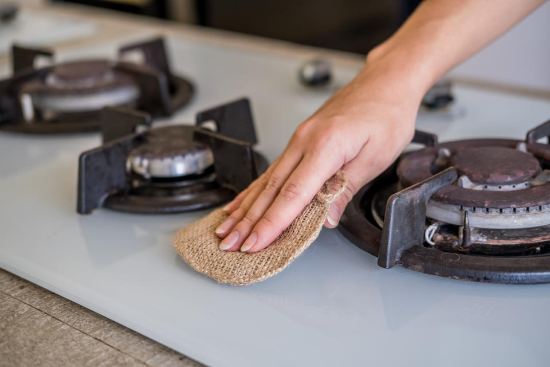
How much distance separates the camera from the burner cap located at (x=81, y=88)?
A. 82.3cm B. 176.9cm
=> A
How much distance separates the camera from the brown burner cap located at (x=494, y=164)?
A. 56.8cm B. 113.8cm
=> A
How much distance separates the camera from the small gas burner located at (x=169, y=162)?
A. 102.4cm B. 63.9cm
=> B
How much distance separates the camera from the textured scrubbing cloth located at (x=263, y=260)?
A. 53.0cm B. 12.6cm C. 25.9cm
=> A
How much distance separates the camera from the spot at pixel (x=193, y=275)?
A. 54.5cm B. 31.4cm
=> A
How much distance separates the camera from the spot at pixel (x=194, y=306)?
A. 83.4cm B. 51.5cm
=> B
